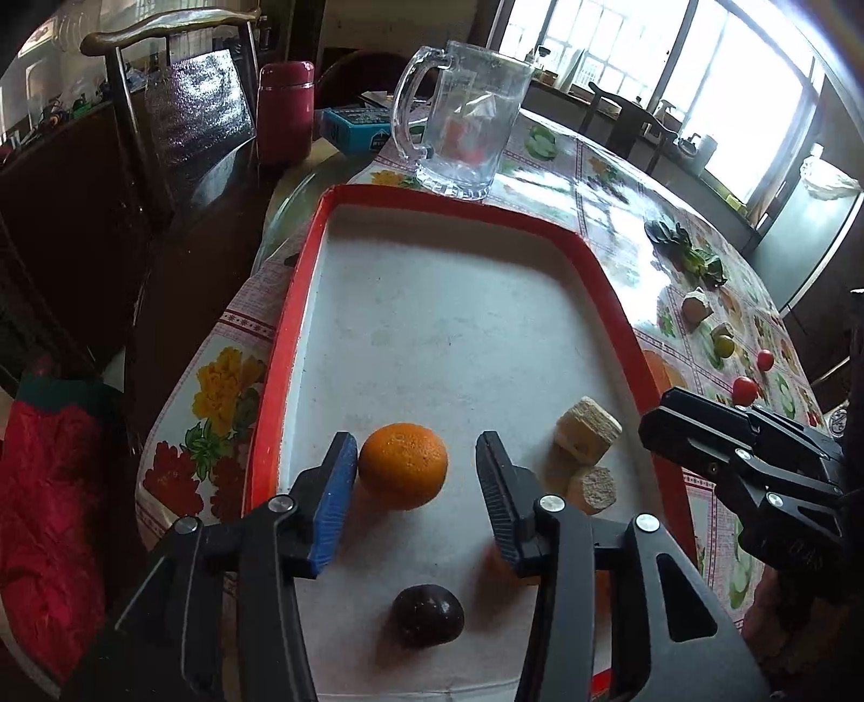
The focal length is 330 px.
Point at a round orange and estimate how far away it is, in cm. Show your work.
Pixel: (403, 459)
Edges: (372, 433), (435, 496)
Span in pixels = sqrt((435 - 372)^2 + (496 - 433)^2) = 89 px
True span ≈ 3.4 cm
Distance = focal length * true span / span in pixels = 330 * 3.4 / 89 = 12.6 cm
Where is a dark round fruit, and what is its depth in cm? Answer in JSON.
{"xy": [427, 613], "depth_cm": 8.9}
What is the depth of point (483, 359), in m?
0.184
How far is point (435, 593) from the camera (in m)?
0.096
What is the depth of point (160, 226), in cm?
40.8
